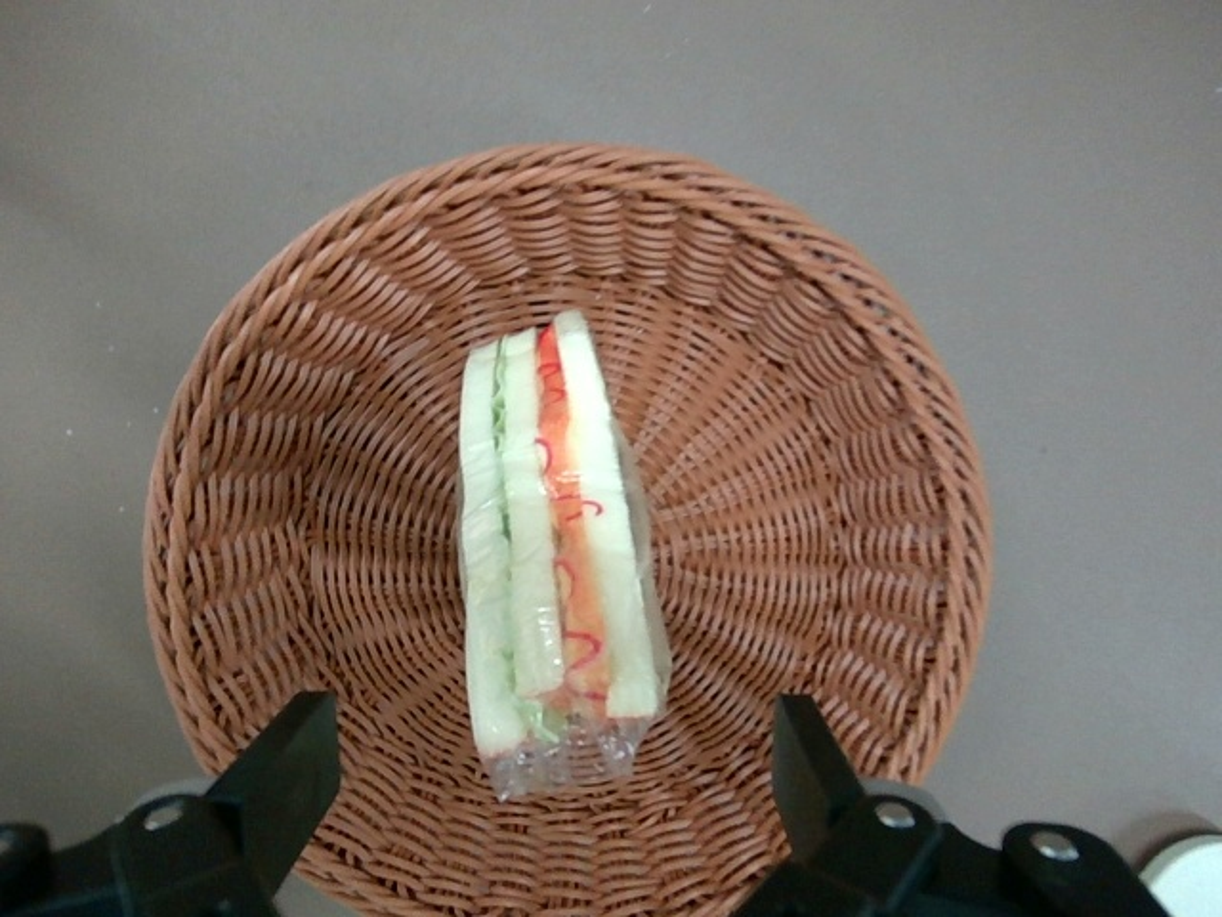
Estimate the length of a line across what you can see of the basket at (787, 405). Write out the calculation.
True size: about 29.0 cm
Edges: (146, 530), (988, 530)
Apparent size = 988 - 146 = 842 px
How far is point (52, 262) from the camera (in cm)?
28.9
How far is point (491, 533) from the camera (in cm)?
21.2
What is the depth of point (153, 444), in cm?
29.8
